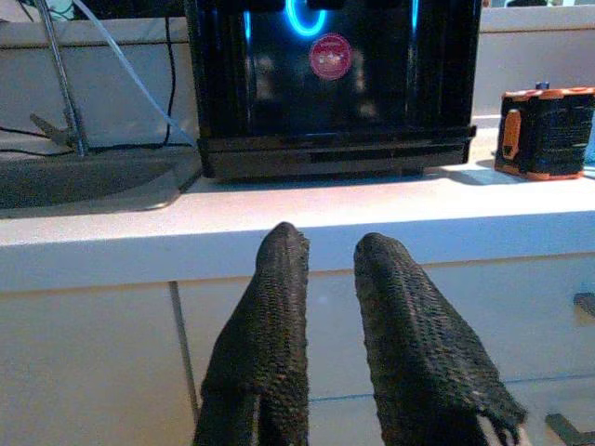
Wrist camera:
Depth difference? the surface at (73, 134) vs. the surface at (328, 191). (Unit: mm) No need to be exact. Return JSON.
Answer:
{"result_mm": 315}
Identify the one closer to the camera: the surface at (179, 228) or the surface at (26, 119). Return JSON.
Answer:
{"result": "surface at (179, 228)"}
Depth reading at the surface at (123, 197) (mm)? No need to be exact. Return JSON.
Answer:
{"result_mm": 365}
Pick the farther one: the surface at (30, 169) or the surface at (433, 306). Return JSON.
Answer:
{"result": "surface at (30, 169)"}
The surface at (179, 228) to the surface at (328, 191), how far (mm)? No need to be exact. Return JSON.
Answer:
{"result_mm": 151}
